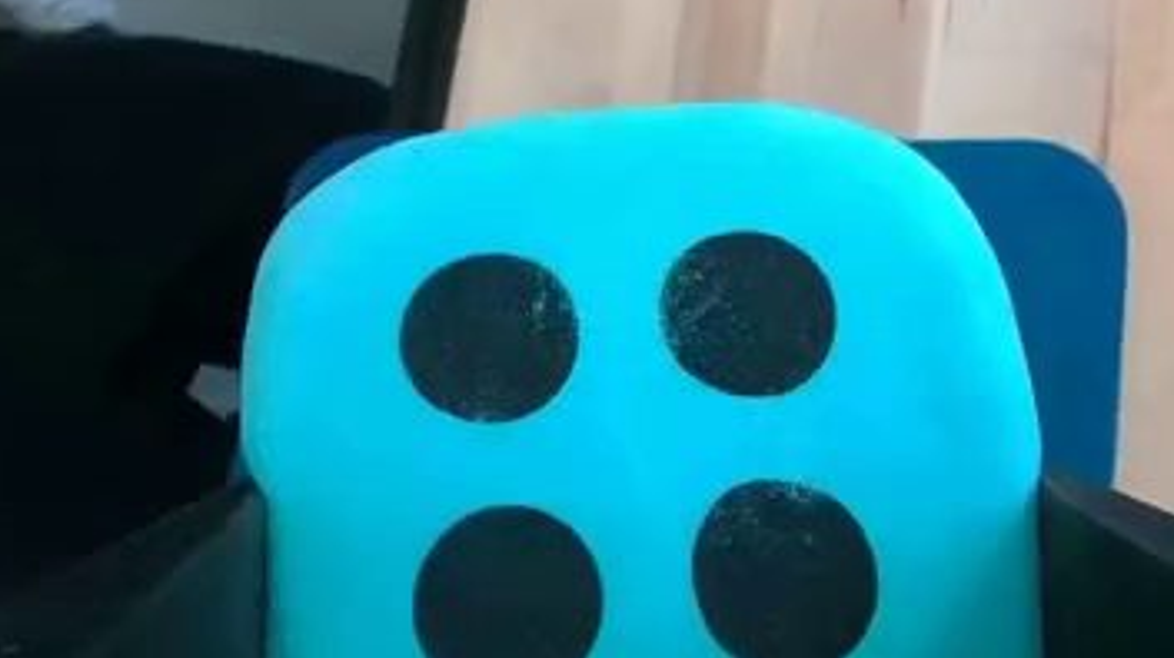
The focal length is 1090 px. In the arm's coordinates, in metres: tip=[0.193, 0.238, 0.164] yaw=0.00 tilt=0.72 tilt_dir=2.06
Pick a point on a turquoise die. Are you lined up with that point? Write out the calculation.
Turquoise die: pixel (643, 417)
Spot straight below the gripper: (669, 533)
Error right in the image: about 0.001 m
Error up in the image: about 0.010 m
Image right, in the arm's axes = (cos(yaw), sin(yaw)) = (cos(0.00), sin(0.00)) = (1.000, 0.000)
Image up, in the arm's axes = (-sin(yaw), cos(yaw)) = (0.000, 1.000)
Move = error right * image right + error up * image up = 0.001 * (1.000, 0.000) + 0.010 * (0.000, 1.000) = (0.001, 0.010) m
Goal = tip + move = (0.193, 0.238) + (0.001, 0.010) = (0.194, 0.248) m
Length of the move = sqrt(0.001^2 + 0.010^2) = 0.010 m
Lined up (within 0.02 m)? 0.010 < 0.02, so yes
